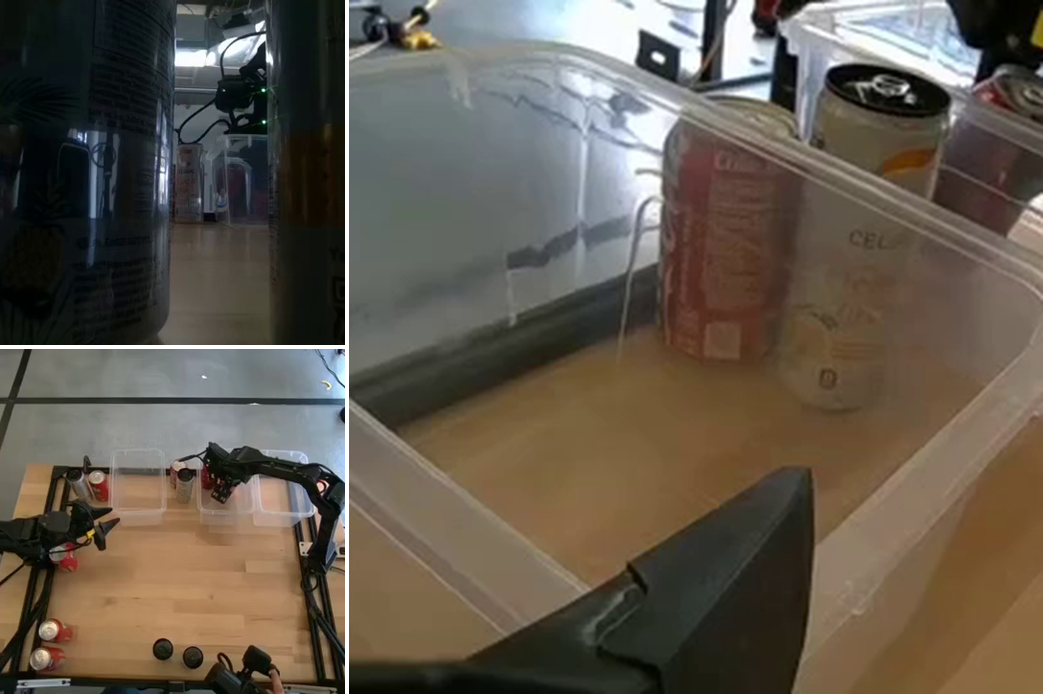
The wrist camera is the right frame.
Query: I want to know how far the empty bin at pixel column 450, row 307 is from the camera. Use inches. No need to be exact.
Result: 16
Query: I want to know how far the spot at column 818, row 617 is from the camera. Use inches. No need to be exact.
Result: 6
Query: I want to know how far the spot at column 363, row 473 is from the camera. Use inches. No need to be exact.
Result: 6
Query: I want to know how far the spot at column 715, row 670 is from the camera. Use inches. No need to be exact.
Result: 3
